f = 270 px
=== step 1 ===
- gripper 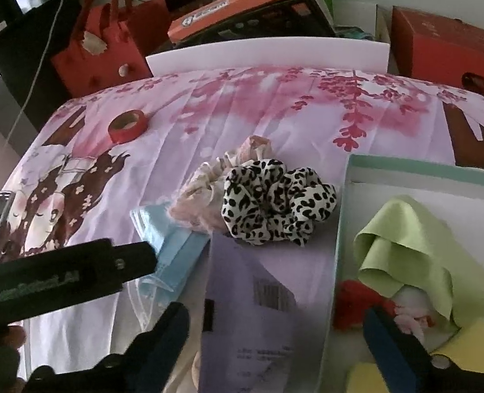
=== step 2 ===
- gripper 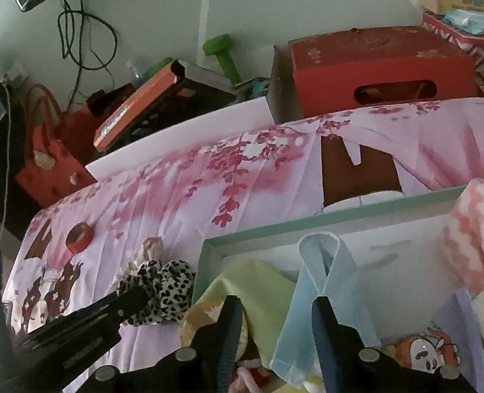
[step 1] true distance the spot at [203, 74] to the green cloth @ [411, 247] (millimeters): 372
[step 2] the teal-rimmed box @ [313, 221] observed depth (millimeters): 216
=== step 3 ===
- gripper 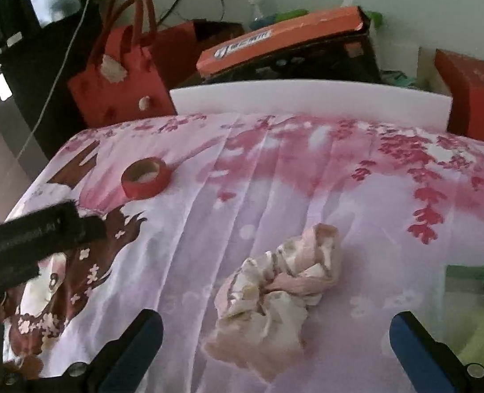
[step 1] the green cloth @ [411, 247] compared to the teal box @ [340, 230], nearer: green cloth
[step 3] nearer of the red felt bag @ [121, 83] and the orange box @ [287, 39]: orange box
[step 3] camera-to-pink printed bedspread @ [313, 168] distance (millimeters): 242
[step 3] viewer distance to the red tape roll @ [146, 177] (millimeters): 294
